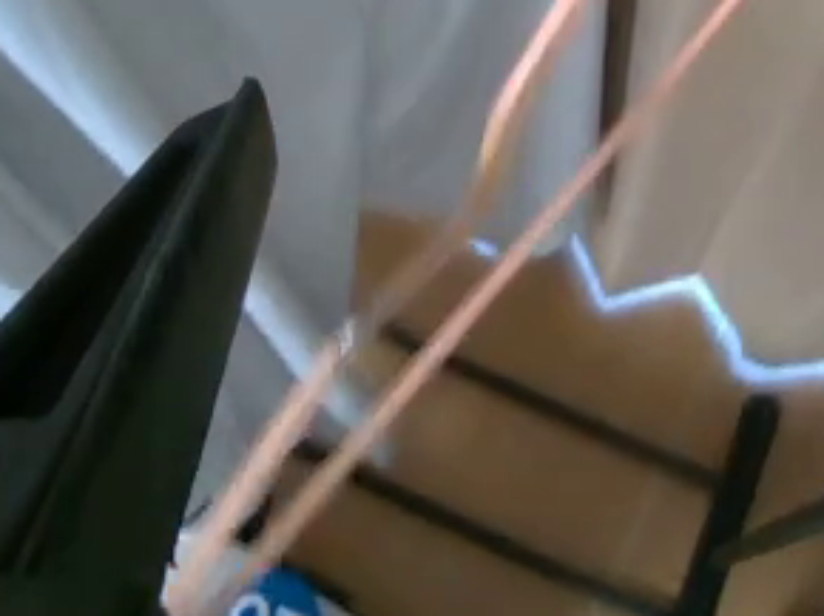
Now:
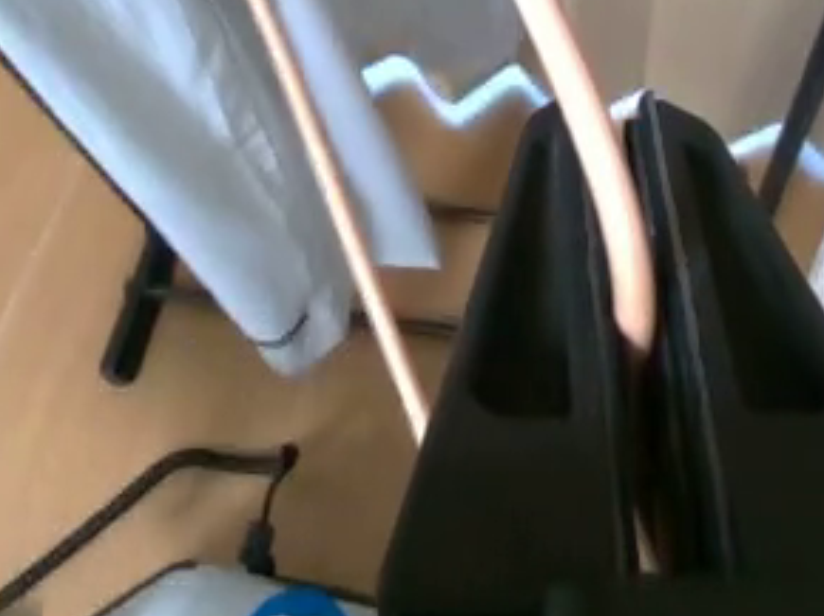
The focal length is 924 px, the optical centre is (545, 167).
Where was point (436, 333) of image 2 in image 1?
[417, 502]
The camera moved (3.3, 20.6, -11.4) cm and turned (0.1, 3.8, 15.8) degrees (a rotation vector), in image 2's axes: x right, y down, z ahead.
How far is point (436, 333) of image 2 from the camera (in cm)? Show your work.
In image 1: (417, 502)
Lens distortion: small
Without the rotation = (417, 502) rotated by (-0.1, -3.8, -15.8) degrees = (452, 537)
Disparity in y = 537 - 333 = 204 px
Pixels from centre = 537 - 167 = 370 px
Depth = (focal length * move down - pixels from centre * move ahead) / disparity = (924 * 20.6 - 370 * (-11.4)) / 204 = (19034.4 - (-4218)) / 204 = 23252.4 / 204 = 114.0 cm
